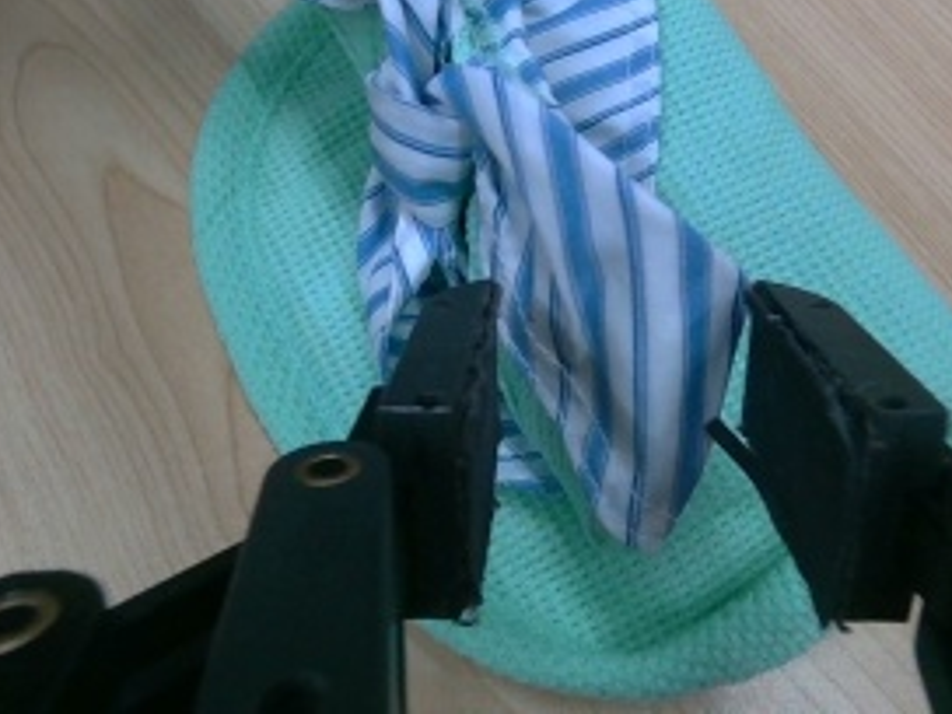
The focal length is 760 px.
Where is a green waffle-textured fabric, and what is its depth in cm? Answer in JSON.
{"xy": [614, 621], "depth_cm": 13.0}
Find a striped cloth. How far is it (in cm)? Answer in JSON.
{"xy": [512, 85], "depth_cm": 10.0}
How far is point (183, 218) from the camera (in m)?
0.163
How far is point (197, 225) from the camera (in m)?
0.159
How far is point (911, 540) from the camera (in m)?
0.072
